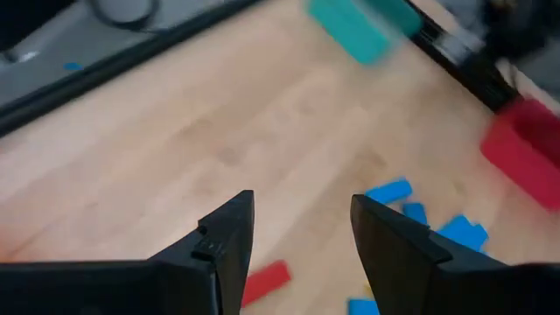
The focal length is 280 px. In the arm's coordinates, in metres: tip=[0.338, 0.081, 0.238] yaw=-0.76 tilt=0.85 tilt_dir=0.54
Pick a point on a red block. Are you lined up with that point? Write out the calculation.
Red block: pixel (267, 279)
Spot straight below the gripper: (230, 270)
Offset right in the picture ≈ 0.039 m
Offset up in the picture ≈ -0.010 m
Picture right, in the arm's axes = (cos(yaw), sin(yaw)) = (cos(-0.76), sin(-0.76)) = (0.725, -0.689)
Picture up, in the arm's axes = (-sin(yaw), cos(yaw)) = (0.689, 0.725)
Move = offset right × picture right + offset up × picture up = 0.039 × (0.725, -0.689) + (-0.010) × (0.689, 0.725) = (0.021, -0.034) m
Goal = tip + move = (0.338, 0.081) + (0.021, -0.034) = (0.359, 0.047) m
Length of the move = √(0.021² + (-0.034)²) = 0.040 m
Lined up (within 0.02 m)? 0.040 ≥ 0.02, so no
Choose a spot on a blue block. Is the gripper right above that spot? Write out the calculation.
Blue block: pixel (394, 192)
Spot straight below the gripper: (230, 270)
Offset right in the picture ≈ 0.223 m
Offset up in the picture ≈ 0.108 m
Picture right, in the arm's axes = (cos(yaw), sin(yaw)) = (cos(-0.76), sin(-0.76)) = (0.725, -0.689)
Picture up, in the arm's axes = (-sin(yaw), cos(yaw)) = (0.689, 0.725)
Move = offset right × picture right + offset up × picture up = 0.223 × (0.725, -0.689) + 0.108 × (0.689, 0.725) = (0.236, -0.075) m
Goal = tip + move = (0.338, 0.081) + (0.236, -0.075) = (0.574, 0.006) m
Length of the move = √(0.236² + (-0.075)²) = 0.248 m
Lined up (within 0.02 m)? 0.248 ≥ 0.02, so no
